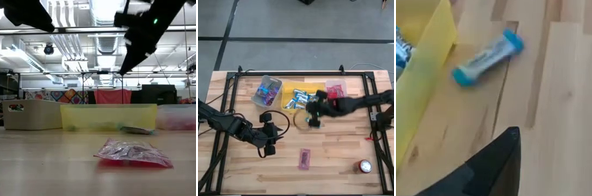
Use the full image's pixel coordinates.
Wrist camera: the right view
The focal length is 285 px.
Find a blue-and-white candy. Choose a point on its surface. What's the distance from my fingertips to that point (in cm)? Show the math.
Where the fingertips would meet: at (559, 139), depth ~ 11.0 cm
Blue-and-white candy: at (487, 58), depth ~ 35.2 cm
Ahead = object depth - fingertip depth = 35.2 - 11.0 = 24.2 cm
Right of the fingertips ~ -6.7 cm
Down from the fingertips ~ -5.8 cm
Straight-line distance = sqrt(ahead**2 + right**2 + down**2) = sqrt(24.2**2 + (-6.7)**2 + (-5.8)**2) = 25.8 cm
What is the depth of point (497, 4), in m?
0.412
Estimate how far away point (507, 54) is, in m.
0.356
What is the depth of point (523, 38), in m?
0.373
